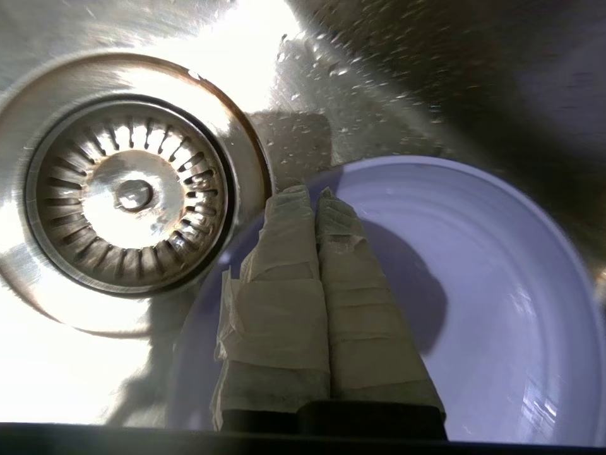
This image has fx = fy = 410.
Query: how about the surface at (137, 324), is it farther than 13 cm from the camera
Yes or no?
Result: Yes
Query: how about the surface at (100, 198), is it farther than 30 cm from the camera
Yes or no?
Result: No
Query: how about the surface at (41, 303), is it farther than 10 cm from the camera
Yes or no?
Result: Yes
Query: how about the surface at (120, 196), is it farther than 20 cm from the camera
Yes or no?
Result: No
Query: how about the surface at (83, 216), is it farther than 40 cm from the camera
Yes or no?
Result: No
